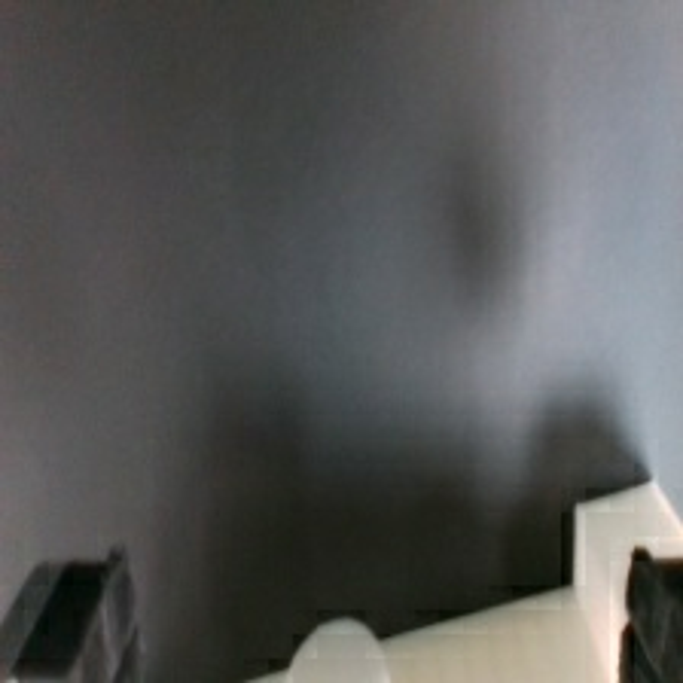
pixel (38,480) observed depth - 11 cm
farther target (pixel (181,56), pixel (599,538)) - Pixel (599,538)
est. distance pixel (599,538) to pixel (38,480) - 13 cm
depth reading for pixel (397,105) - 9 cm
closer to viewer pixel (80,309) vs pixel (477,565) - Pixel (80,309)
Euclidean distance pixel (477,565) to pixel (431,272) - 5 cm
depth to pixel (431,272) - 10 cm
